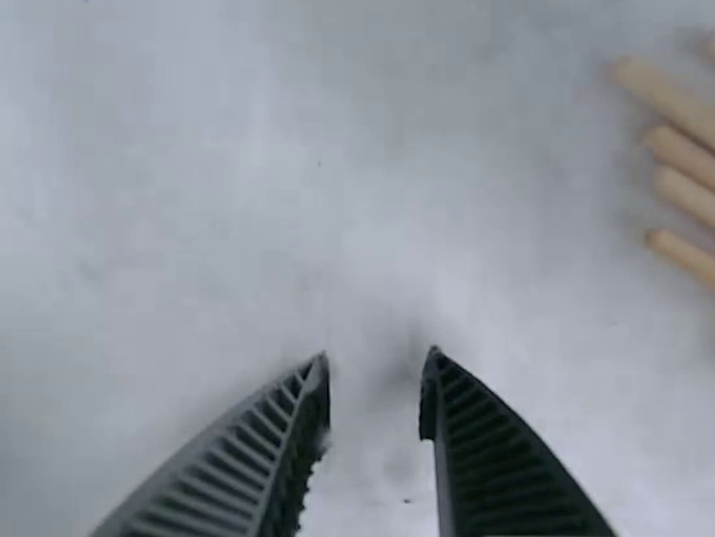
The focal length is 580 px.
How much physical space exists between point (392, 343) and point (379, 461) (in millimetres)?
30

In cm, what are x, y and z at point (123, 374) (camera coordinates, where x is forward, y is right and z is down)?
(15.4, -6.1, 2.8)

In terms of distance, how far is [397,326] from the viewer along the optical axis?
0.140 m

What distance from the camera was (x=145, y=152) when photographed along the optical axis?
0.479ft

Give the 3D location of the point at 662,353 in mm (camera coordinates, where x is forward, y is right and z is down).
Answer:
(131, 69, 19)

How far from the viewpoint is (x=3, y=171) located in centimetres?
15.3

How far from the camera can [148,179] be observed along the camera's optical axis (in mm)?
147

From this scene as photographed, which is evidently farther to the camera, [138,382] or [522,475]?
[138,382]

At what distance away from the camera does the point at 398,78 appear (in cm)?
13.4

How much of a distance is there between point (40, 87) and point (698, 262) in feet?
0.526

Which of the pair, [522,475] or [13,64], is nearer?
[522,475]

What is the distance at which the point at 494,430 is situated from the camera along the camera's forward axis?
11.2 centimetres

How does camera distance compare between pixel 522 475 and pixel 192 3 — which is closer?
pixel 522 475

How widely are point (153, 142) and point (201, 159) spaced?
0.51 inches

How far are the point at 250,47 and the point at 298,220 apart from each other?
4.2 cm

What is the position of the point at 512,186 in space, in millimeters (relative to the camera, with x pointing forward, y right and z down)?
(132, 35, -18)

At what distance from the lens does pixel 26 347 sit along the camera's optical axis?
15.7 cm

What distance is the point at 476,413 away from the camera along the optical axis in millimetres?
117

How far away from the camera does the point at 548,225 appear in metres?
0.132

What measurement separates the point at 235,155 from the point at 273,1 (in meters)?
0.036
